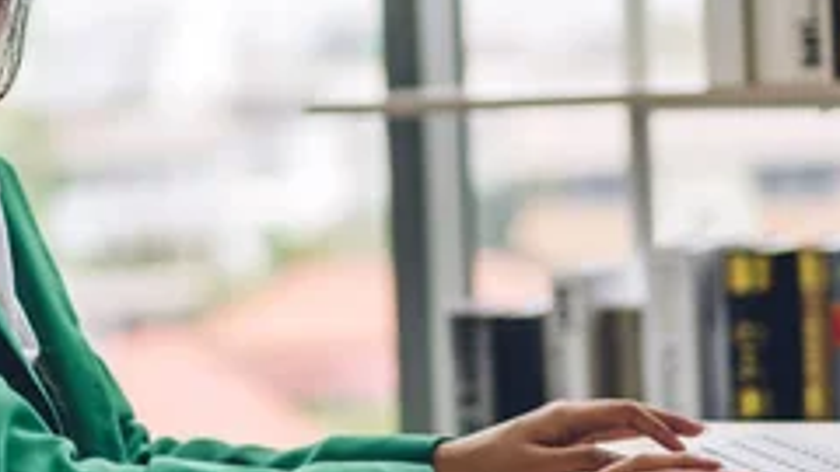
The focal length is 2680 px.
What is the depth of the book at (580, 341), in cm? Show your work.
Edge pixels: (586, 268), (574, 399)
Physical size ~ 13.6 cm
Size in pixels = sqrt((586 - 574)**2 + (399 - 268)**2) = 132 px
Distance = focal length * physical size / size in pixels = 2680 * 13.6 / 132 = 276.1 cm
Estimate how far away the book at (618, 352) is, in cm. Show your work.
Edge pixels: (617, 304), (619, 398)
Physical size ~ 9.8 cm
Size in pixels = sqrt((619 - 617)**2 + (398 - 304)**2) = 94 px
Distance = focal length * physical size / size in pixels = 2680 * 9.8 / 94 = 279.4 cm
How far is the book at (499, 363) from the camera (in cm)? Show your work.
Edge pixels: (477, 308), (477, 431)
Physical size ~ 12.9 cm
Size in pixels = 431 - 308 = 123 px
Distance = focal length * physical size / size in pixels = 2680 * 12.9 / 123 = 281.1 cm
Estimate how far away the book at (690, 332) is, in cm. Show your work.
Edge pixels: (682, 246), (685, 415)
Physical size ~ 16.8 cm
Size in pixels = sqrt((685 - 682)**2 + (415 - 246)**2) = 169 px
Distance = focal length * physical size / size in pixels = 2680 * 16.8 / 169 = 266.4 cm
